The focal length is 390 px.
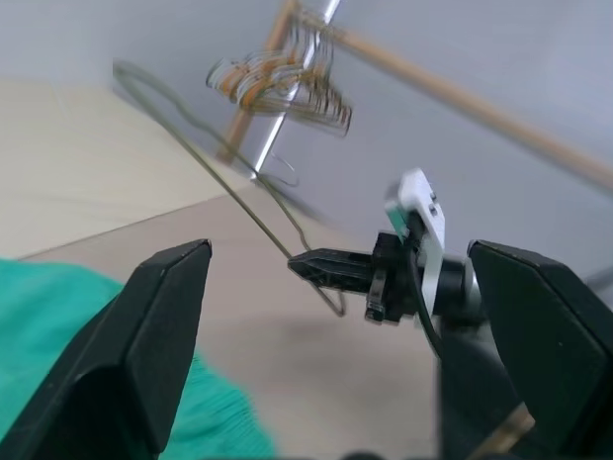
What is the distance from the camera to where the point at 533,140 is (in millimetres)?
800

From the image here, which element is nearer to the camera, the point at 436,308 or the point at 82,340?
the point at 82,340

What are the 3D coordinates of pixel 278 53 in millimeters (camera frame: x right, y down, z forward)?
(-54, -336, 740)

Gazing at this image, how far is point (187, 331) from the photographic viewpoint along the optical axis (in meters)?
0.085

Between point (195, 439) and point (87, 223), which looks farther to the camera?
point (87, 223)

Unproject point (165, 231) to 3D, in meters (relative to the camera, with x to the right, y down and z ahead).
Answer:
(-0.161, 0.002, 0.442)

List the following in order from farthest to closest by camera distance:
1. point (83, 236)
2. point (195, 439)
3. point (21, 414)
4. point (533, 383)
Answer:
point (83, 236), point (195, 439), point (533, 383), point (21, 414)

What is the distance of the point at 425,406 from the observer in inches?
14.36

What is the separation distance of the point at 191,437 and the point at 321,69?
672 millimetres

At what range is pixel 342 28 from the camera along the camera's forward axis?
71.4 centimetres

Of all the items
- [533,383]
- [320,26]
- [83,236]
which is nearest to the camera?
[533,383]

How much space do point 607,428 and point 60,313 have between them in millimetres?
297

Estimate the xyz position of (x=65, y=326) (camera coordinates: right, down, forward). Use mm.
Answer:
(-163, 66, 258)

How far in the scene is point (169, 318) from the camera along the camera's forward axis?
2.92 inches

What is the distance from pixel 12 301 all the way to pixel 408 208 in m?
0.272

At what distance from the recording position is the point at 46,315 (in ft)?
0.848

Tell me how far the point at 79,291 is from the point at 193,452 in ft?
0.473

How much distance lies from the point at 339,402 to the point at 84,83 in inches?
27.64

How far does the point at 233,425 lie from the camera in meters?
0.246

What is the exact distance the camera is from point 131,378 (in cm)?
6.0

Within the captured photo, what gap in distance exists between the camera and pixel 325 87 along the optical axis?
78.1 cm

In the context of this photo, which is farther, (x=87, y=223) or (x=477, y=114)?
(x=477, y=114)

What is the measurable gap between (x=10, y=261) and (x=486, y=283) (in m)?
0.326
